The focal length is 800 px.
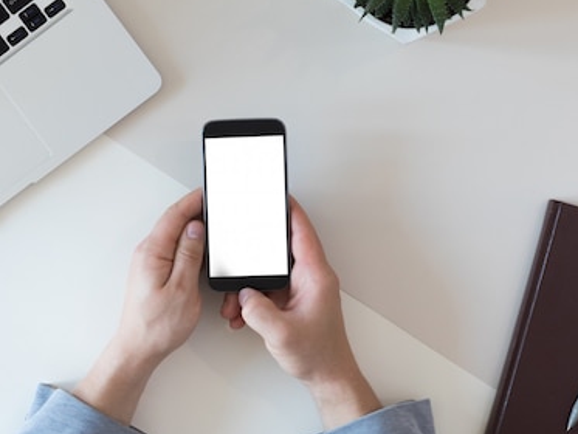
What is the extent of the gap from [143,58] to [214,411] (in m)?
0.36

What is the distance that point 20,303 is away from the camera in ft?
2.57

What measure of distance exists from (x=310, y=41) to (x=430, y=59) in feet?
0.40

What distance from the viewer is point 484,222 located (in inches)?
32.5

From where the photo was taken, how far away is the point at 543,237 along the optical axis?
82 cm

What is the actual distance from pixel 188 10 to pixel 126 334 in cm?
33

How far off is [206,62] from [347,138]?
0.16 metres

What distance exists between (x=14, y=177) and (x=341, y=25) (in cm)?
36

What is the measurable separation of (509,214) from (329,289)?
0.21 metres

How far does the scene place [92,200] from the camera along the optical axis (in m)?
0.79

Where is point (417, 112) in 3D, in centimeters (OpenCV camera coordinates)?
(13, -11, 82)

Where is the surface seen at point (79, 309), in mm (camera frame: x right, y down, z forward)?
(-211, 93, 790)

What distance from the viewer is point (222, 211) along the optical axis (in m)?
0.76

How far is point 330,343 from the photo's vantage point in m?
0.78

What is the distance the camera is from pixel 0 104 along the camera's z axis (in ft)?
2.48

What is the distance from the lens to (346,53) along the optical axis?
817 mm

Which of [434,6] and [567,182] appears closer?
[434,6]

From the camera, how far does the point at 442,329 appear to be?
819 millimetres

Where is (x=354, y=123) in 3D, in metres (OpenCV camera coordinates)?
(0.07, -0.10, 0.82)
